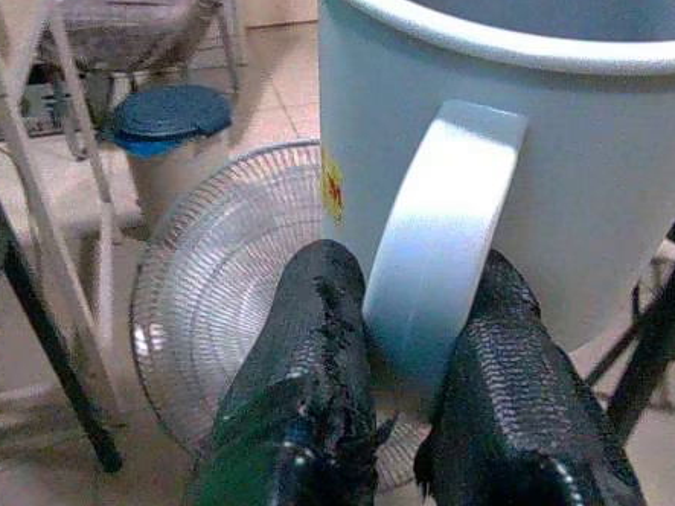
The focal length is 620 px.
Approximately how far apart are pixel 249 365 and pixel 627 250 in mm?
69

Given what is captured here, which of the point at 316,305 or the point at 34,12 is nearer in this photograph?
the point at 316,305

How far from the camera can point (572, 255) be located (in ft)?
0.337

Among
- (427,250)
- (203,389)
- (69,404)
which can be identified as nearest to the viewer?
(427,250)

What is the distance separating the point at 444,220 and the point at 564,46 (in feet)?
0.077

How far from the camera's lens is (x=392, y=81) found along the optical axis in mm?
85

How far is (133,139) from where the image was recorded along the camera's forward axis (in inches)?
43.54

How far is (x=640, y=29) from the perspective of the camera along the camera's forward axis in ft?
0.363

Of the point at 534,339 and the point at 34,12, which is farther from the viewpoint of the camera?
the point at 34,12

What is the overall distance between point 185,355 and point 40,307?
0.652 ft

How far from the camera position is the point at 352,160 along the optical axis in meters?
0.101

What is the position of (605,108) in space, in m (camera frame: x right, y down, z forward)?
(0.034, -0.018, 0.076)

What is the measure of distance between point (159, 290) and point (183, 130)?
47.5 centimetres

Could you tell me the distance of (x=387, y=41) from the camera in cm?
8.0

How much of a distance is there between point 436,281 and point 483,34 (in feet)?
0.092

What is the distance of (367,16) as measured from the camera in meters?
0.079

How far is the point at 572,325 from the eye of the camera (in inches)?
4.68

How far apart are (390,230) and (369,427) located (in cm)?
2.1

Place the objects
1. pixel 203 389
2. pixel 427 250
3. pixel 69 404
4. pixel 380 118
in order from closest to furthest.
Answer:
pixel 427 250 < pixel 380 118 < pixel 203 389 < pixel 69 404

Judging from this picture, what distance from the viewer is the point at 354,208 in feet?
0.333

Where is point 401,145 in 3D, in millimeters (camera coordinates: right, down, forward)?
(9, -16, 88)

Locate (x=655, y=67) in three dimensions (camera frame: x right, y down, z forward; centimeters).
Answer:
(3.6, -2.1, 6.7)

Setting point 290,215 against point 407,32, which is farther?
point 290,215
